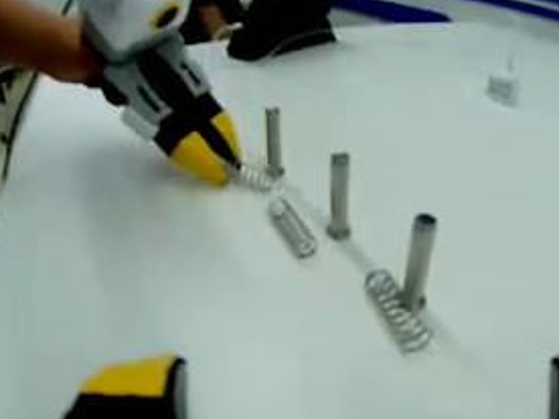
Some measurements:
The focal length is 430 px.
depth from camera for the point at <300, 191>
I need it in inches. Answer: approximately 13.1 inches
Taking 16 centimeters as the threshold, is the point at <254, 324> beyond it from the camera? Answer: yes
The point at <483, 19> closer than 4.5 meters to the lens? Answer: yes
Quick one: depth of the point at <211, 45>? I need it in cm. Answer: approximately 78.0 centimeters
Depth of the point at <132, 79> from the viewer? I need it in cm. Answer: approximately 30.2 centimeters
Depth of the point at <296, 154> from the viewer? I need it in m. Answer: approximately 0.382 meters
